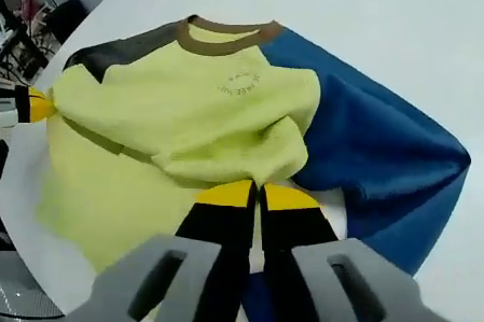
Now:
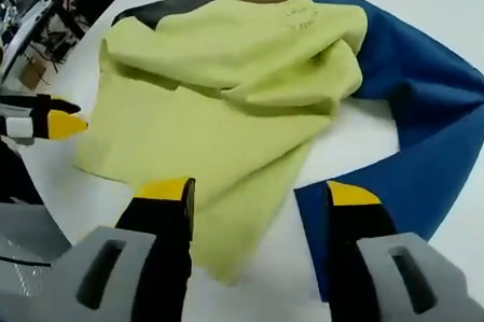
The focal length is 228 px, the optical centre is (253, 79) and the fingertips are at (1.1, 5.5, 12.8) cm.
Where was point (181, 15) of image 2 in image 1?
[126, 65]
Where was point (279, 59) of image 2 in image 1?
[220, 130]
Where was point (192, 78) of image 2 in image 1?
[133, 143]
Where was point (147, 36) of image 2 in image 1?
[92, 88]
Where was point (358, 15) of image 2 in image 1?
[309, 84]
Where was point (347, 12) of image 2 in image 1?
[297, 80]
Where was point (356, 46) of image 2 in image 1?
[304, 123]
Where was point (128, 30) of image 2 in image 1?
[75, 80]
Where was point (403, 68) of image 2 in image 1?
[357, 147]
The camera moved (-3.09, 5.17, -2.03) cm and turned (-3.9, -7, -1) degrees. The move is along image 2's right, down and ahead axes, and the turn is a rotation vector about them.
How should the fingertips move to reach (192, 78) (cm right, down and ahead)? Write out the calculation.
Same point in image 1: (133, 143)
Lens distortion: too large to triangulate
Estimated depth: about 21.6 cm
Right of the camera: about -6.0 cm
Down from the camera: about -0.1 cm
From the fingertips = (right, down, depth) - fingertips = (-6.0, -0.1, 21.6) - (1.1, 5.5, 12.8) = (-7.1, -5.6, 8.8) cm
Between the fingers? no
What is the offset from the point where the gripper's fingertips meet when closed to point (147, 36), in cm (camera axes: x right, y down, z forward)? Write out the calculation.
Same point in image 1: (92, 88)
Lens distortion: too large to triangulate
Estimated depth: about 27.7 cm
Right of the camera: about -14.3 cm
Down from the camera: about -5.8 cm
From the fingertips = (right, down, depth) - fingertips = (-14.3, -5.8, 27.7) - (1.1, 5.5, 12.8) = (-15.4, -11.3, 14.9) cm
Between the fingers? no
